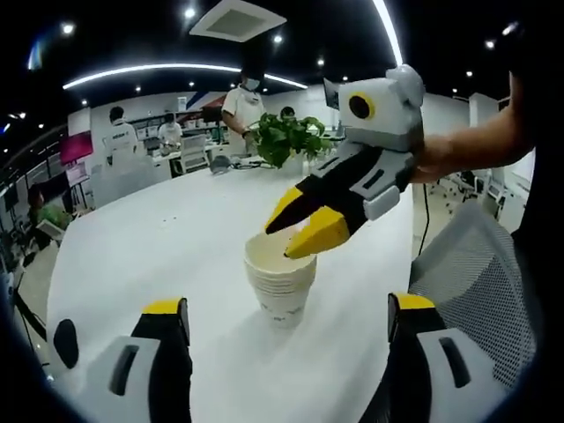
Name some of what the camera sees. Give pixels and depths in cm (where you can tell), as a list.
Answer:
- potted green plant (286, 137): 74.4 cm
- white table (159, 238): 40.4 cm
- grey mesh chair (476, 264)

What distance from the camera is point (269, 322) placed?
21.6 cm

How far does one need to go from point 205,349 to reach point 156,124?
5402 millimetres

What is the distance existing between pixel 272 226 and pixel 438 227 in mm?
2639

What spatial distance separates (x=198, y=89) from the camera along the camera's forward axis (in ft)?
14.325

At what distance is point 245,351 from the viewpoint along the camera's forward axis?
0.584ft

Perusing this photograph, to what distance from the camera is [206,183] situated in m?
0.825

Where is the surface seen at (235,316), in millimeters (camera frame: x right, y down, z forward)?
(-72, 149, 226)

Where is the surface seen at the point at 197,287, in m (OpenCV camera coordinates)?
(-0.150, 0.130, 0.271)

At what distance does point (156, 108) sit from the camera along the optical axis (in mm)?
3549

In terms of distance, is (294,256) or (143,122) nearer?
(294,256)

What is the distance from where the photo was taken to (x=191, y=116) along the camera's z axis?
444.5 cm

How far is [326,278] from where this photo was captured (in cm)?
29.5

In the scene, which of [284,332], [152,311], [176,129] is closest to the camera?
[152,311]

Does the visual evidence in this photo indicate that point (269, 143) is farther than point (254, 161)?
No

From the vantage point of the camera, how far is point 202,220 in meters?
0.489

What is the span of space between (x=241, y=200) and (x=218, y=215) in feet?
0.387

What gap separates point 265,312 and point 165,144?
13.269 feet
